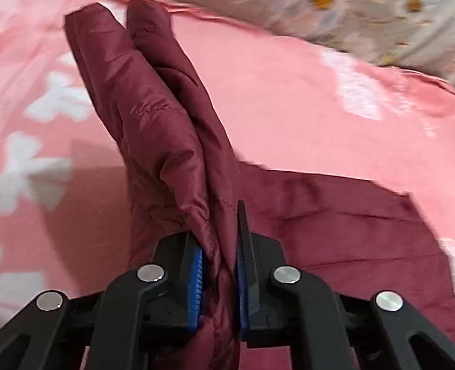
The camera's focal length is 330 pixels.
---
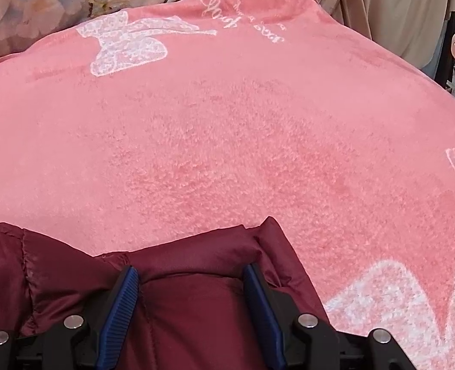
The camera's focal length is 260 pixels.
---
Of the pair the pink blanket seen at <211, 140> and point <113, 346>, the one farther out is the pink blanket seen at <211, 140>.
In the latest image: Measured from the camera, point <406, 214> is 164 millimeters away.
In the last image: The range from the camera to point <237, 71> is 286 millimeters.
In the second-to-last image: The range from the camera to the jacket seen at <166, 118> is 107 millimeters.
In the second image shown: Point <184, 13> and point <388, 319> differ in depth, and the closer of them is point <388, 319>.
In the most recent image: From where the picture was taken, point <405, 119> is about 258 millimeters away.
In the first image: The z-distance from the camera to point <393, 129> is 659 millimeters.
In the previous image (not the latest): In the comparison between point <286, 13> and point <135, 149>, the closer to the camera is point <135, 149>.
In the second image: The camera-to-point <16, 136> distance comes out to 204 millimeters.
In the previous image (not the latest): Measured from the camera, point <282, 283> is 78 millimeters away.
